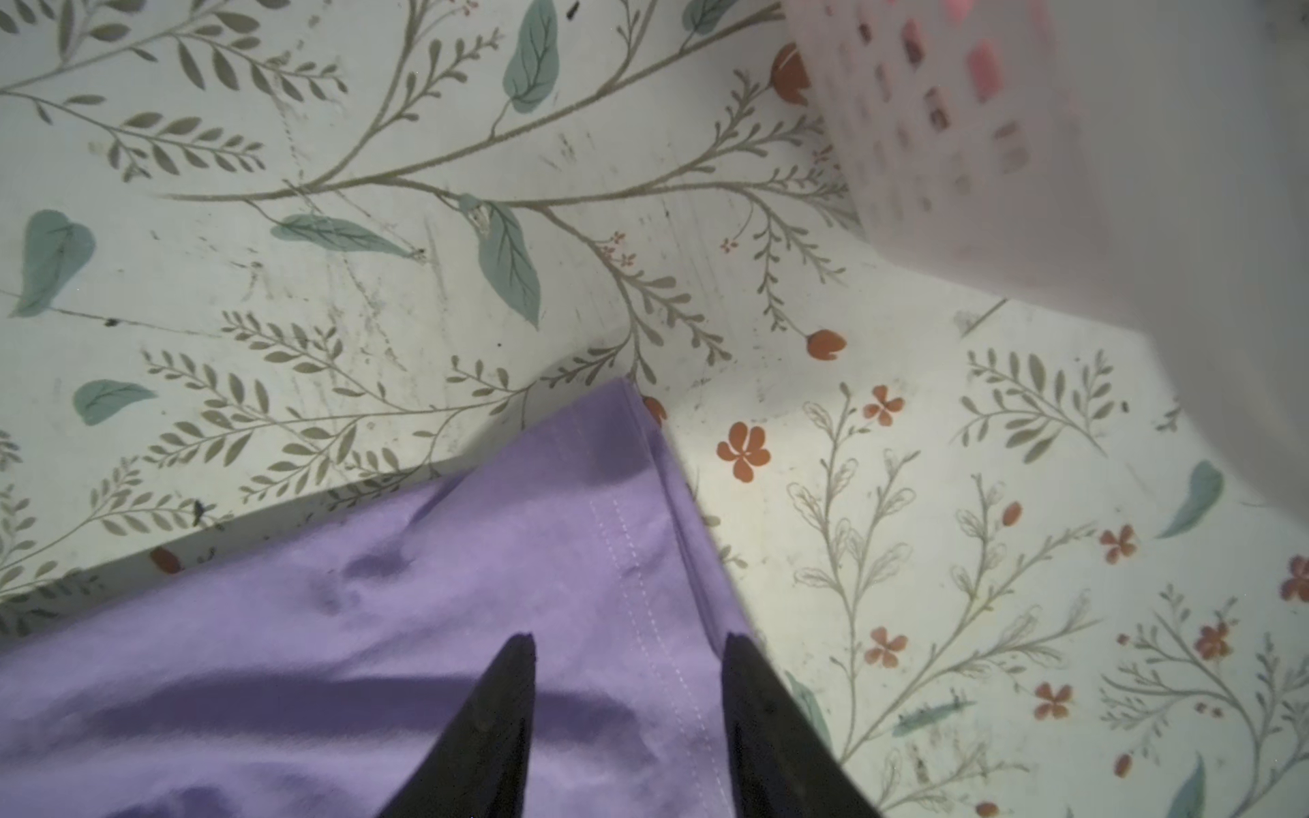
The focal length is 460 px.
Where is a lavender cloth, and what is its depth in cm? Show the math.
Location: (261, 691)
Edge pixels: (131, 600), (735, 600)
Size in the image = 735 - 131 = 604 px
Actual size ≈ 18.2 cm
Distance = focal length · actual size / size in the image = 460 · 18.2 / 604 = 13.9 cm
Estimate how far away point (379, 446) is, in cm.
14.0
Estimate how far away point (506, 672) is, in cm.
8.0
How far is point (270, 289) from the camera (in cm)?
13.5
